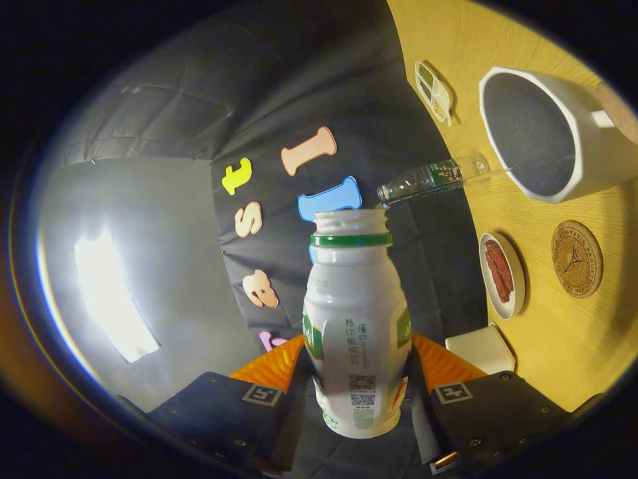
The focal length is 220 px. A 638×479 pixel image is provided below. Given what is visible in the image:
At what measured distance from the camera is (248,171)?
986mm

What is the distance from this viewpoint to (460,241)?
58.2cm

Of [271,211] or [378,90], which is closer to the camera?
[378,90]

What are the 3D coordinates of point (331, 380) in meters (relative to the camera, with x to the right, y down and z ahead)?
(0.002, 0.082, 0.089)

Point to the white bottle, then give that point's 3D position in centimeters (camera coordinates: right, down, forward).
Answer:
(355, 319), at (1.4, 3.8, 8.3)

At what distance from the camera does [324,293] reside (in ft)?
0.302

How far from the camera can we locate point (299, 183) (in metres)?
0.857

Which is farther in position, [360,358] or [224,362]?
[224,362]

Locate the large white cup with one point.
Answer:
(585, 143)

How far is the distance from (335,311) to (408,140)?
74.5 centimetres

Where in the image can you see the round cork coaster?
[577,259]

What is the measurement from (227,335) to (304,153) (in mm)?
1320

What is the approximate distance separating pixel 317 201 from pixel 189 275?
1075 mm

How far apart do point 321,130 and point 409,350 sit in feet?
2.907

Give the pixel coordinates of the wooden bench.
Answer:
(568,346)

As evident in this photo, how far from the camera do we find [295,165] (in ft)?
2.801

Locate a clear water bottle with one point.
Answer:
(435,179)

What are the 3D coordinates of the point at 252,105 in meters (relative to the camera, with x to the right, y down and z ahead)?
(-0.350, -0.714, 0.808)

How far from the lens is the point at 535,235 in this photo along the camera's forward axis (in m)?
0.171

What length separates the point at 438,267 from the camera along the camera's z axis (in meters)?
0.622

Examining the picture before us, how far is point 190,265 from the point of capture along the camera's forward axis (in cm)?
127.5

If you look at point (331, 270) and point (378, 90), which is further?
point (378, 90)

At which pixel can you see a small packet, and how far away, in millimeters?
(434, 90), 325 millimeters
